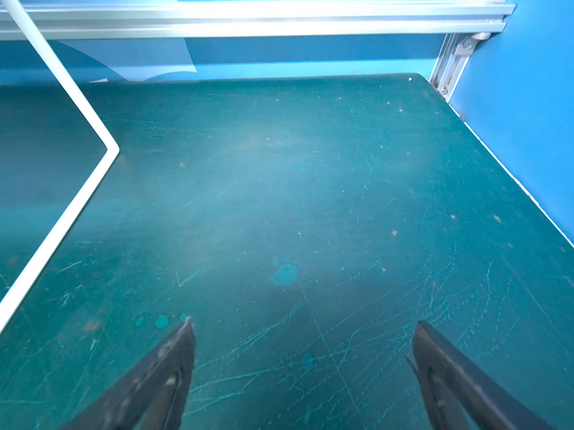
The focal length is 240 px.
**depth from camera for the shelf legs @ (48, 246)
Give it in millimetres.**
204 millimetres

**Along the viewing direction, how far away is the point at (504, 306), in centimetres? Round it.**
17 centimetres

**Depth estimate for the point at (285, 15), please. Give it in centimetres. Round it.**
32 centimetres

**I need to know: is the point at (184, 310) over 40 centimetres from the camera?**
no

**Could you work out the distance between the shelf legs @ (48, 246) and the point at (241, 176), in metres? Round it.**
0.16 metres

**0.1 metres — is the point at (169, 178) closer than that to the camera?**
no

